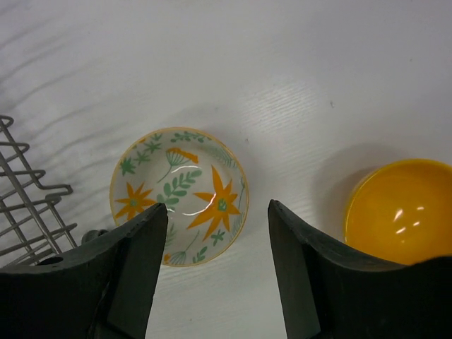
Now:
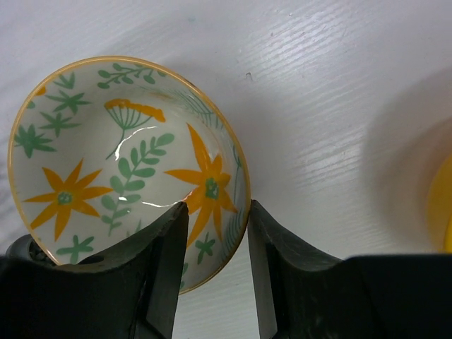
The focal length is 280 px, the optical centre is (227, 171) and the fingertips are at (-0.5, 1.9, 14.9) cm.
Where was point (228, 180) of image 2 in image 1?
[235, 197]
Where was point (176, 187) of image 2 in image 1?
[198, 203]
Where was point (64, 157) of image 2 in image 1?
[137, 178]
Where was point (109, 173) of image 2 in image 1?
[157, 192]
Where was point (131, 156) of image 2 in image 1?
[173, 182]
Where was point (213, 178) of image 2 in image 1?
[223, 198]
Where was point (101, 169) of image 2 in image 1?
[153, 188]
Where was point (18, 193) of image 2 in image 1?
[113, 196]
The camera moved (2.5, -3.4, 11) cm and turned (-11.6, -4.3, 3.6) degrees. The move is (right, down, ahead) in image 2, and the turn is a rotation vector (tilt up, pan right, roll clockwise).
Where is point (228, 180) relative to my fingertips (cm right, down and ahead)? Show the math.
Match in image 1: (235, 197)
Lens distortion: small
Corrected for the turn = (235, 197) rotated by (11.6, 4.3, -3.6) degrees = (256, 139)
Shift in y = 139 − 180 = -41 px
Pixels from centre = 139 − 171 = -32 px
Depth = (focal length × move down − pixels from centre × move ahead) / shift = (280 × (-3.4) − (-32) × 11) / (-41) = (-952 − (-352)) / (-41) = -600 / (-41) = 14.6 cm
Right of the camera = (x − centre x) × depth / focal length = (228 − 227) × 14.6 / 280 = 0.1 cm
Down from the camera = (y − centre y) × depth / focal length = (180 − 171) × 14.6 / 280 = 0.5 cm
From the fingertips = (right, down, depth) − fingertips = (0.1, 0.5, 14.6) − (-0.5, 1.9, 14.9) = (0.6, -1.4, -0.3) cm
Between the fingers? maybe
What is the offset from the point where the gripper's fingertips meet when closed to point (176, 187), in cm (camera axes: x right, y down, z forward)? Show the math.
Match in image 1: (198, 203)
Lens distortion: small
Corrected for the turn = (198, 203) rotated by (11.6, 4.3, -3.6) degrees = (219, 147)
Shift in x = 219 − 176 = 43 px
Pixels from centre = 219 − 227 = -8 px
Depth = (focal length × move right − pixels from centre × move ahead) / shift = (280 × 2.5 − (-8) × 11) / 43 = (700 − (-88)) / 43 = 788 / 43 = 18.3 cm
Right of the camera = (x − centre x) × depth / focal length = (176 − 227) × 18.3 / 280 = -3.3 cm
Down from the camera = (y − centre y) × depth / focal length = (187 − 171) × 18.3 / 280 = 1.0 cm
From the fingertips = (right, down, depth) − fingertips = (-3.3, 1.0, 18.3) − (-0.5, 1.9, 14.9) = (-2.8, -0.9, 3.4) cm
Between the fingers? no
